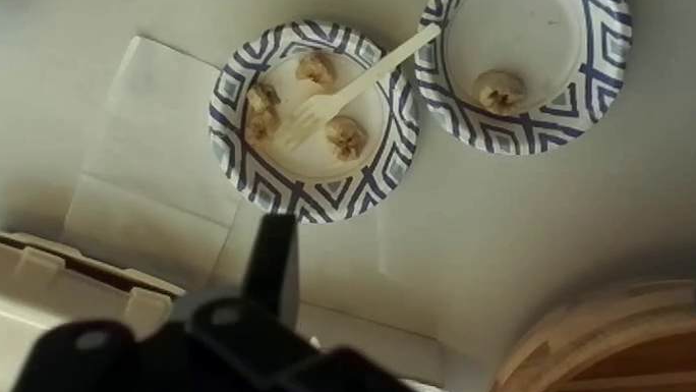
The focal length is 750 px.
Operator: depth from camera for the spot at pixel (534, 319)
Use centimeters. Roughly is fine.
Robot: Roughly 63cm.
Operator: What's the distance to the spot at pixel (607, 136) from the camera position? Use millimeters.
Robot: Roughly 566mm.
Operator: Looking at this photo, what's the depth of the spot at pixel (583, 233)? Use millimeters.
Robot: Roughly 597mm.
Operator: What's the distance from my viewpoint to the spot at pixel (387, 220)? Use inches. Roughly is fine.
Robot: Roughly 23in.
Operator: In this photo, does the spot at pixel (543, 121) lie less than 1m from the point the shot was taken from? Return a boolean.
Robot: True
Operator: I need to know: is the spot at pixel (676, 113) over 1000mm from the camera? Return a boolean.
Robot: False
